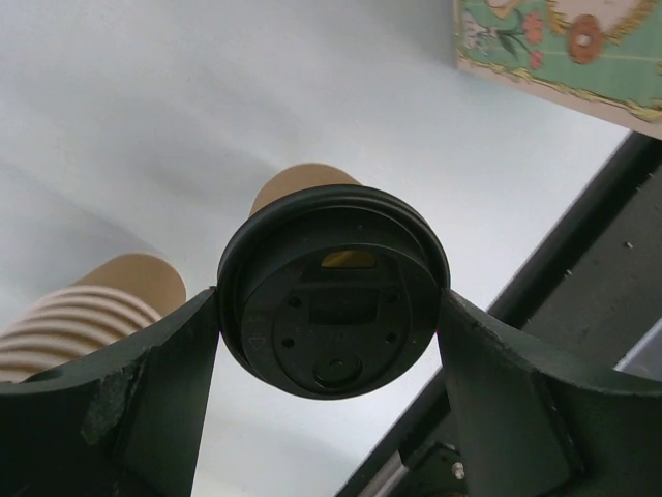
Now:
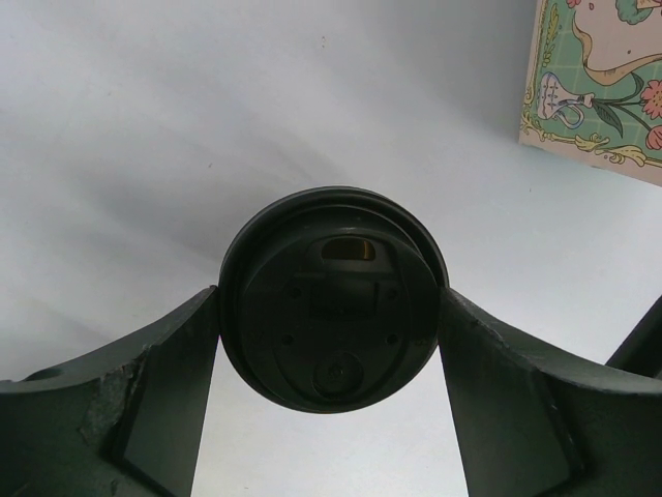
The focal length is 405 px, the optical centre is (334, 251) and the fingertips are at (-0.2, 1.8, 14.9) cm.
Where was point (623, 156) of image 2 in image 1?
[518, 76]
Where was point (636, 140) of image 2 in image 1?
[524, 63]
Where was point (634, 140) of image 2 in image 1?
[523, 63]
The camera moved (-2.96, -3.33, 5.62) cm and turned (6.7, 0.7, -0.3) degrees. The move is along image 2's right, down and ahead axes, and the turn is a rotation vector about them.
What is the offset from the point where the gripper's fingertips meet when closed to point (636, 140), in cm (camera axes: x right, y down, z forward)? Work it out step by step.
In image 1: (524, 63)
Lens distortion: small
Corrected for the turn = (524, 63) rotated by (-6.7, -0.7, 0.3) degrees = (510, 120)
Disparity in x = 510 - 636 = -126 px
Pixels from centre = 510 - 334 = 176 px
Depth = (focal length × move right - pixels from centre × move ahead) / disparity = (405 × (-2.96) - 176 × 5.62) / (-126) = (-1198.8 - 989.12) / (-126) = -2187.92 / (-126) = 17.4 cm
Right of the camera = (x - centre x) × depth / focal length = (636 - 334) × 17.4 / 405 = 13.0 cm
Down from the camera = (y - centre y) × depth / focal length = (140 - 251) × 17.4 / 405 = -4.8 cm
Offset = (right, down, depth) - fingertips = (13.0, -4.8, 17.4) - (-0.2, 1.8, 14.9) = (13.2, -6.6, 2.5) cm
Would closing now pinch that exact spot? no
